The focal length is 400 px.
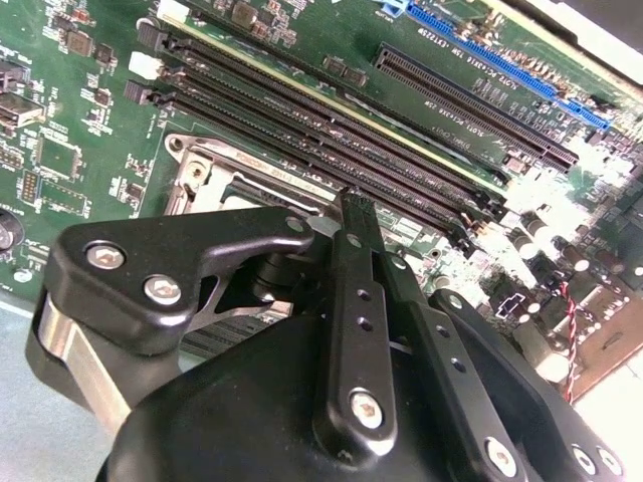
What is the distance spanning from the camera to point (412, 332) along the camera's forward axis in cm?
9.4

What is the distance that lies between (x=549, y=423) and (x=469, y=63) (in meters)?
0.124

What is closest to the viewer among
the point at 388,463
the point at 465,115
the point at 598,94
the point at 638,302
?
the point at 388,463

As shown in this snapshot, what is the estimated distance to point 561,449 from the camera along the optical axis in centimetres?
7.9

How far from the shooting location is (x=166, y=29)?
5.37 inches

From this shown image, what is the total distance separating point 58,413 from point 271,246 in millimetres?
149

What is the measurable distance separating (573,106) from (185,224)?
143 mm

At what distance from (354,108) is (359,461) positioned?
4.39 inches

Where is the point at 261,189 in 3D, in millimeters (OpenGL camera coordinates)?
(-25, 21, -171)

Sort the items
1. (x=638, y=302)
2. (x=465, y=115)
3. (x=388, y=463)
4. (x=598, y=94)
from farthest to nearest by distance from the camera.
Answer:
(x=638, y=302)
(x=465, y=115)
(x=598, y=94)
(x=388, y=463)

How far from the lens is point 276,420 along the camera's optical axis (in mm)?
64

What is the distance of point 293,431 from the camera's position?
0.208ft

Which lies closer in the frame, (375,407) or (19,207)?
(375,407)

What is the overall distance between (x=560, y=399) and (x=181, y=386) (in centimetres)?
8.7

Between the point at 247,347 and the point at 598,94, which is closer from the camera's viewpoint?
the point at 247,347

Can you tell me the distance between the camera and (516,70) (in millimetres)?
139

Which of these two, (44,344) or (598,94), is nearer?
(44,344)

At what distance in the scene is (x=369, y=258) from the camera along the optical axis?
115mm

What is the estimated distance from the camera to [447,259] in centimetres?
19.1

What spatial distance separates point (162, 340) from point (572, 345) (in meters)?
0.169

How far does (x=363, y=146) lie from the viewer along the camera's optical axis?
0.163 m

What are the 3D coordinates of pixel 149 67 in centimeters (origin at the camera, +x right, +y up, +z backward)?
(-5.9, 5.9, -13.6)

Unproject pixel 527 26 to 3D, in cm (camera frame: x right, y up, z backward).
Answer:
(4.2, 4.3, -8.0)
